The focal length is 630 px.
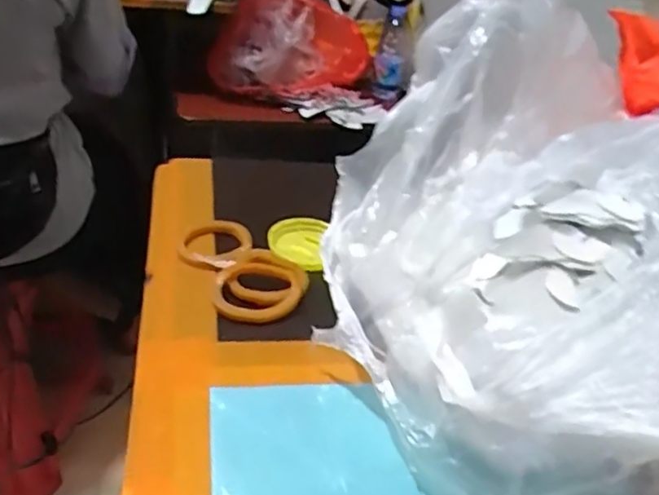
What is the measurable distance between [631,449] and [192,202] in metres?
0.389

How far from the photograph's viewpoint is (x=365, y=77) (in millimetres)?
1446

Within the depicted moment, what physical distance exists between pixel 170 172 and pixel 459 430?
0.379 m

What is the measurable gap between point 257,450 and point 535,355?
0.169m

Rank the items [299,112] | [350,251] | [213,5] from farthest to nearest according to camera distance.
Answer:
[299,112], [213,5], [350,251]

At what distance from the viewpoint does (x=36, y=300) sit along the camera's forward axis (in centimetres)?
102.5

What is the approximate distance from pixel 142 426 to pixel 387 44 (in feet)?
4.108

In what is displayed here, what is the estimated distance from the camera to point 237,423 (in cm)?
37.7

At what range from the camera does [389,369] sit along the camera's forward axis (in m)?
0.385

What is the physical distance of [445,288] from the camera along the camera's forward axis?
35.0 centimetres

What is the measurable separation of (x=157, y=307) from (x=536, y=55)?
31.4 centimetres

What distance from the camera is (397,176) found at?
0.467 metres

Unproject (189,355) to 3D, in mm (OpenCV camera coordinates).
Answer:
(-92, 70, 407)

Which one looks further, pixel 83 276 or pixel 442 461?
pixel 83 276

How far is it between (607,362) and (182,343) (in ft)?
0.845

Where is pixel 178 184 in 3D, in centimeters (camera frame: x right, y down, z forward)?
(-13.8, -5.8, 57.4)

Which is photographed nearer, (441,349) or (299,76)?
(441,349)

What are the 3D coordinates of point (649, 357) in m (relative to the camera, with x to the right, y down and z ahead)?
(0.141, 0.048, 0.281)

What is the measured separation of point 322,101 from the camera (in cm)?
133.3

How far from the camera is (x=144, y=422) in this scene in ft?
1.170

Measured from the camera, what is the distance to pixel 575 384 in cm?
28.1

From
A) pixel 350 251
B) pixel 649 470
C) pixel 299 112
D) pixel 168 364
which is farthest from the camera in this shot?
pixel 299 112
